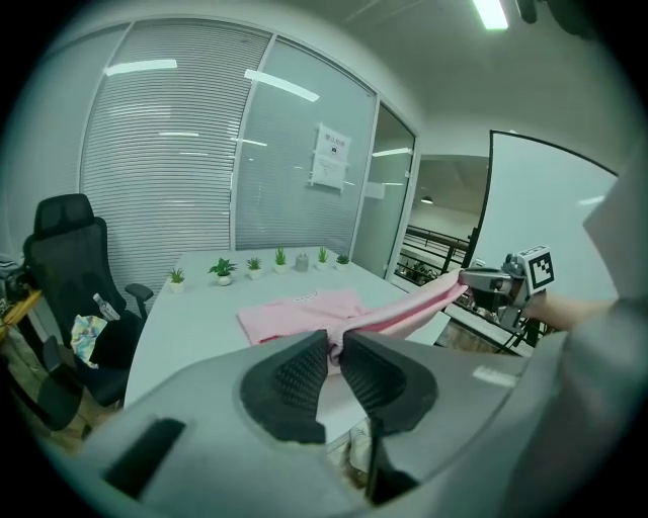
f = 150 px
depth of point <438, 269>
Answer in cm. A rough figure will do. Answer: 192
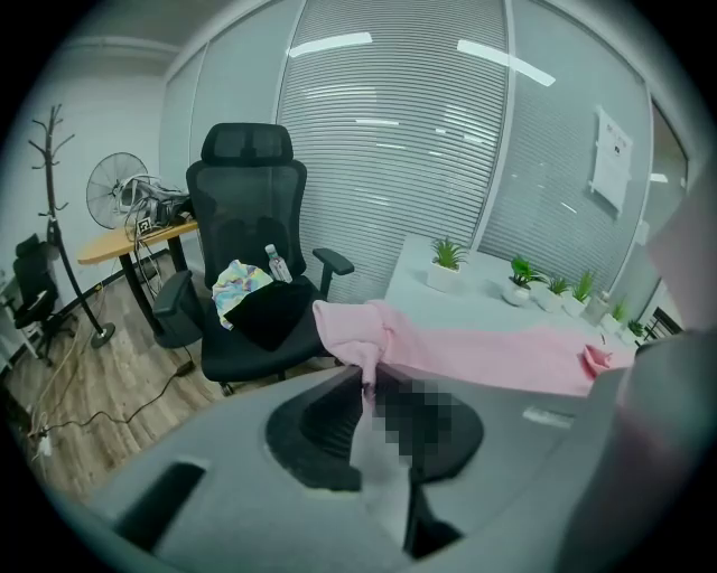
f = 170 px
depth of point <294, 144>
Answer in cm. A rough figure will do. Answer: 69
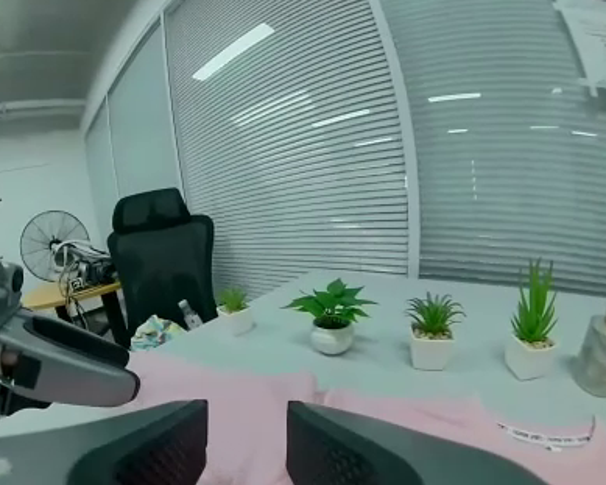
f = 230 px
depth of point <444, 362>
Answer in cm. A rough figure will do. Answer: 25
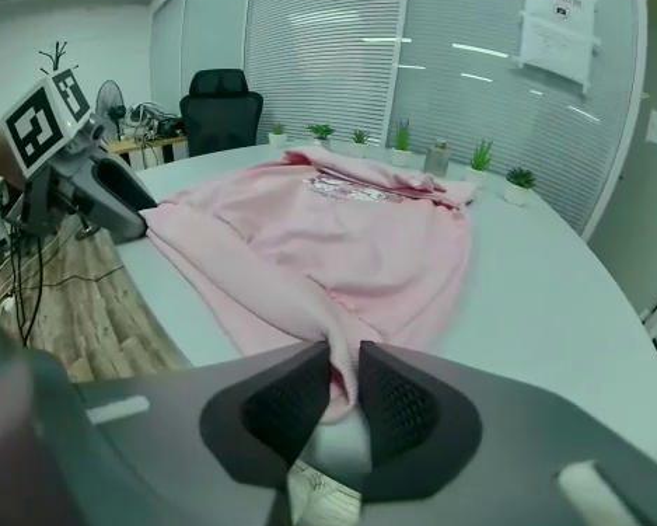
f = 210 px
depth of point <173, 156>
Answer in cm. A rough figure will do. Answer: 127
